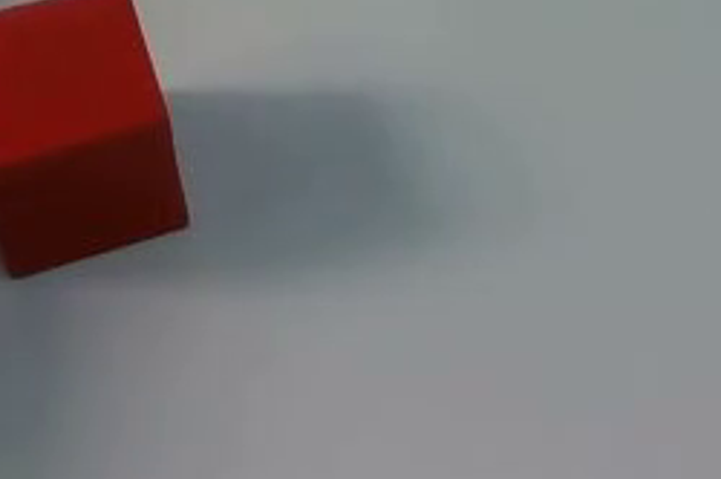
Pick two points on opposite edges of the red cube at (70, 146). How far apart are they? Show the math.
Physical size ~ 6.8 cm
Endpoints: (29, 4), (102, 253)
Apparent size = sqrt((102 - 29)**2 + (253 - 4)**2) = 259 px
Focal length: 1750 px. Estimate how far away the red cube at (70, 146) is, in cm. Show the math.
Distance = focal length * physical size / apparent size = 1750 * 6.8 / 259 = 45.9 cm
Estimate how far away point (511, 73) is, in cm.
50.3
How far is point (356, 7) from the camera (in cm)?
52.2
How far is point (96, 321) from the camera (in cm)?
45.4
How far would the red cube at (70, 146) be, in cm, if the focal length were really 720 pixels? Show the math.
Distance = focal length * physical size / apparent size = 720 * 6.8 / 259 = 18.9 cm
